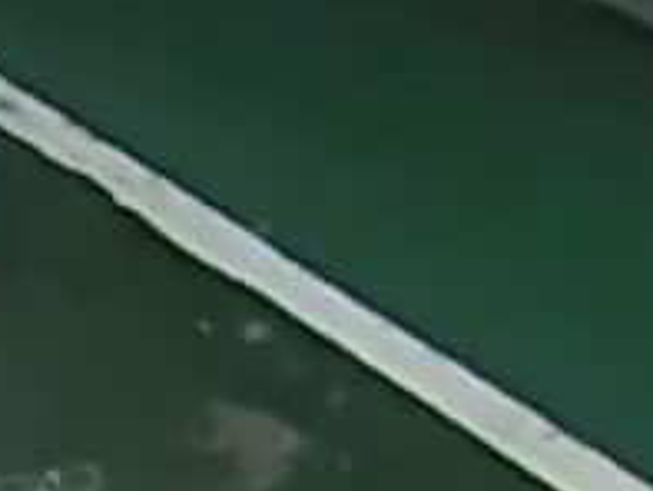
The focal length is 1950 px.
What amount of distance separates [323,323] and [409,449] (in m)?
0.066

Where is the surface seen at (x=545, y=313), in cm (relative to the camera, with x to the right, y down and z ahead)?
(16.5, 5.1, 146.7)

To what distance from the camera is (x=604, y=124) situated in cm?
123.1

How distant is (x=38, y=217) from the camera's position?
79.9 centimetres

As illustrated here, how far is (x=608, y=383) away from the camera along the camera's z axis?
150.7 centimetres

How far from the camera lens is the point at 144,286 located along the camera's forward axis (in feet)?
2.425

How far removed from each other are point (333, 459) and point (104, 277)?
0.124 meters

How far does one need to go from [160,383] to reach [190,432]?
0.023m

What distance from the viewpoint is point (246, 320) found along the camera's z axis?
2.400ft

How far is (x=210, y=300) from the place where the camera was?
735mm

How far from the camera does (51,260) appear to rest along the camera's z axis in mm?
769

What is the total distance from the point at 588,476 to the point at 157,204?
0.710 feet

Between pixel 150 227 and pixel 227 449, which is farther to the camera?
pixel 150 227

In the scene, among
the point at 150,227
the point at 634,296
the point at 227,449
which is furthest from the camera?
the point at 634,296

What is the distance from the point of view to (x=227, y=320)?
2.392ft

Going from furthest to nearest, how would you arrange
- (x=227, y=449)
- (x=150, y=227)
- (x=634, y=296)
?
(x=634, y=296), (x=150, y=227), (x=227, y=449)

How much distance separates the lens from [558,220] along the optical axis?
1.373 m

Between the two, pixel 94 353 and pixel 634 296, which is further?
pixel 634 296

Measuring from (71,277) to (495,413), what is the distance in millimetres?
172

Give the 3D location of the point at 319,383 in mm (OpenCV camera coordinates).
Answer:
(-2, 50, 709)

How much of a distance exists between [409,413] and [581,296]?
2.424ft

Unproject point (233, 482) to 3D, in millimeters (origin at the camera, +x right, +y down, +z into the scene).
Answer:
(-33, 84, 684)
